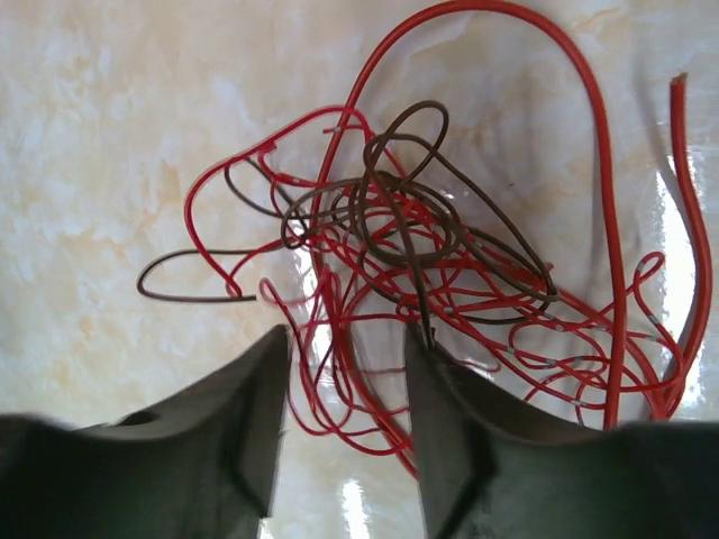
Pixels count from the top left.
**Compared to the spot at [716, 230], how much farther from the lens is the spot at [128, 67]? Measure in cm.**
7.4 centimetres

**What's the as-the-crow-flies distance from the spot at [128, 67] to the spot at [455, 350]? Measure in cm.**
18.9 centimetres

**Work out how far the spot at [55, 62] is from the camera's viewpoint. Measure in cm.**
21.6 centimetres

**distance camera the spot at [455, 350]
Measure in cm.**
16.4 centimetres

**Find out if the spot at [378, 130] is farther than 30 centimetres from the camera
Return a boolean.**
false

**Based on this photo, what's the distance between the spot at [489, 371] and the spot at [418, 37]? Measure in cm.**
11.8 centimetres

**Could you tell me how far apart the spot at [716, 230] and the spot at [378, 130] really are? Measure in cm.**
10.8 centimetres

